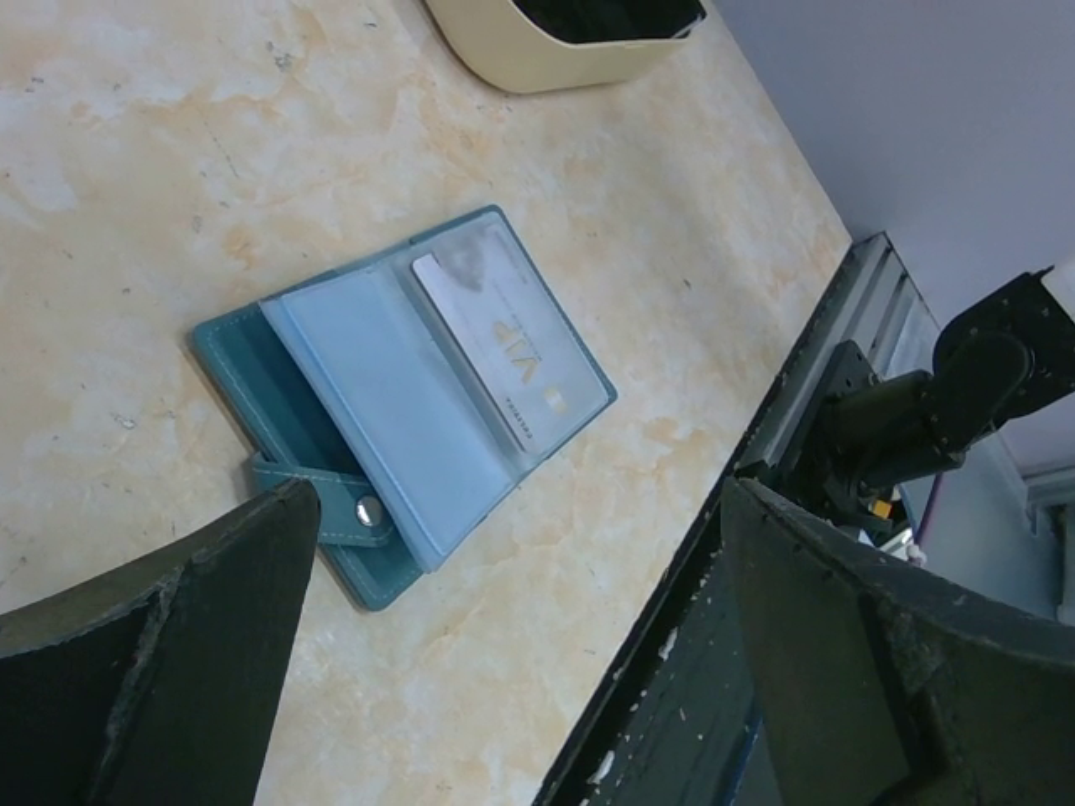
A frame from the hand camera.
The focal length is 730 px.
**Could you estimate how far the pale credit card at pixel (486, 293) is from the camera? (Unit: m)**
approximately 0.290 meters

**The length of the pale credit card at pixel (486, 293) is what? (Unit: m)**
approximately 0.086 meters

